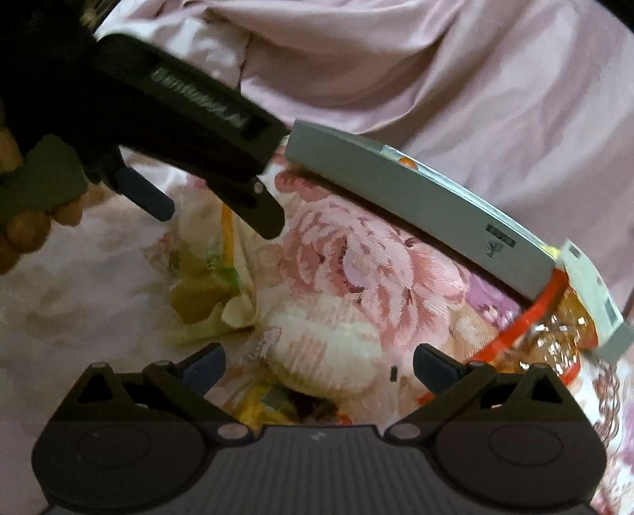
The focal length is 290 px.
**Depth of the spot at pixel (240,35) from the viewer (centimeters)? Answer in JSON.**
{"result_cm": 26.8}

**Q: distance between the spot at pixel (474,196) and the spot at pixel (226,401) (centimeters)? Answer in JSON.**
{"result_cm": 43.2}

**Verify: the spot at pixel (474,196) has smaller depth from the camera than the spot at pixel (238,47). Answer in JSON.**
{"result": false}

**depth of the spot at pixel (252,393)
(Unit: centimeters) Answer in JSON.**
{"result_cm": 16.0}

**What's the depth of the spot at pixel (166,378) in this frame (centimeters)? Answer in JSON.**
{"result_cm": 7.4}

